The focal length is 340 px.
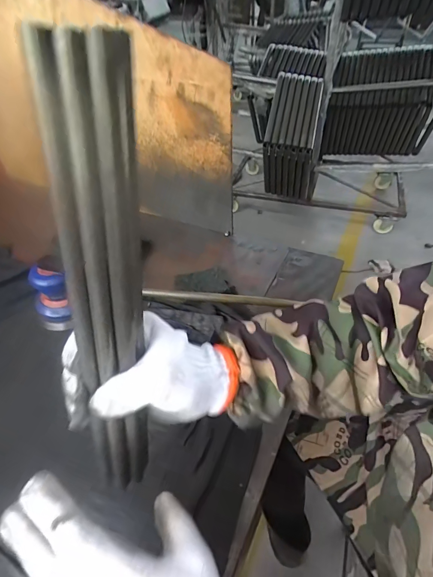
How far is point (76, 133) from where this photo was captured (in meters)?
0.175

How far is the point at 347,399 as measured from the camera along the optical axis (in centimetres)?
33.1

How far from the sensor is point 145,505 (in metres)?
0.367

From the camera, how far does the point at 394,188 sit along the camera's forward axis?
2.259 metres

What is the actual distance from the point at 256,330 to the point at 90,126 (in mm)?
203

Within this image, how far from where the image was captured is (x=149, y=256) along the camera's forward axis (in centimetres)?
67.8

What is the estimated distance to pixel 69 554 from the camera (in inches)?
8.77

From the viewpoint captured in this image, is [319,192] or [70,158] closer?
[70,158]

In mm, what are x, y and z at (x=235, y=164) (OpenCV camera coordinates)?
(139, -926, 2508)

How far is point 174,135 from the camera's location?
61.4 centimetres

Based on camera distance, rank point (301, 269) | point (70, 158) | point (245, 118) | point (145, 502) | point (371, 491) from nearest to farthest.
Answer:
point (70, 158), point (145, 502), point (371, 491), point (301, 269), point (245, 118)

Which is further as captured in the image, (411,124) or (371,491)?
(411,124)

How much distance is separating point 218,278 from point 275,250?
0.474 ft

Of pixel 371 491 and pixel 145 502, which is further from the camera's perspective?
pixel 371 491

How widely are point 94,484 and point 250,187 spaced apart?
1.700 meters

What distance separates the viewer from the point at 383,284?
34.9 centimetres

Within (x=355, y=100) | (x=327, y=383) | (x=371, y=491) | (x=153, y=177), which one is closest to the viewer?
(x=327, y=383)

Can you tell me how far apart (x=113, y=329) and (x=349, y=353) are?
219 mm

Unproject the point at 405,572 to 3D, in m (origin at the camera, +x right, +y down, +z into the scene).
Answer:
(0.145, 0.217, 0.257)

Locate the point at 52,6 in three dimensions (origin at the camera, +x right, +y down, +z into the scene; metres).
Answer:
(-0.267, -0.461, 0.549)

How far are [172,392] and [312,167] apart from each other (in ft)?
5.196

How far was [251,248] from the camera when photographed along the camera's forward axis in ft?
2.174

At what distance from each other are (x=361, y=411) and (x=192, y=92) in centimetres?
52.3
